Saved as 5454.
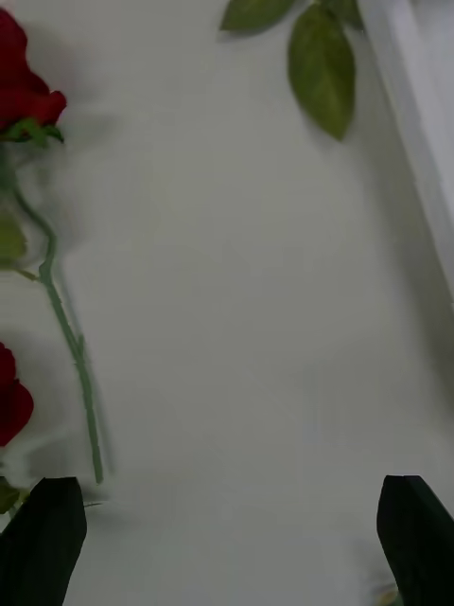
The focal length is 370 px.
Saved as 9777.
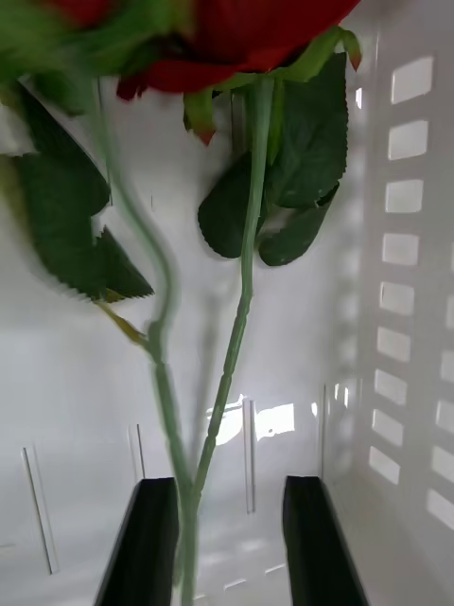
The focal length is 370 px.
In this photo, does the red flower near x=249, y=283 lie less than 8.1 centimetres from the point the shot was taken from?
no
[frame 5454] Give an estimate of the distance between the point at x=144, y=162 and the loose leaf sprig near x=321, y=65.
approx. 12.3 centimetres
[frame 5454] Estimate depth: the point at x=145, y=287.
approx. 25.7 centimetres
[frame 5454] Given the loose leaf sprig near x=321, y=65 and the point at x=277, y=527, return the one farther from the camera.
the point at x=277, y=527
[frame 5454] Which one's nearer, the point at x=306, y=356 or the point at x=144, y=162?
the point at x=144, y=162
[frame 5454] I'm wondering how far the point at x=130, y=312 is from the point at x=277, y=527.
approx. 22.3 centimetres
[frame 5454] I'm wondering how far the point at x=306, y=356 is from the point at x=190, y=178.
approx. 15.0 centimetres
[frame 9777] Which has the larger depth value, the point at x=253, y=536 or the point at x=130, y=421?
the point at x=253, y=536
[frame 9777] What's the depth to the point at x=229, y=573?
approx. 21.3 centimetres
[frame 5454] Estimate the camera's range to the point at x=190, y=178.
approx. 24.0 centimetres
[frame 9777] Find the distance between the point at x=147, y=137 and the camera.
approx. 15.5 centimetres
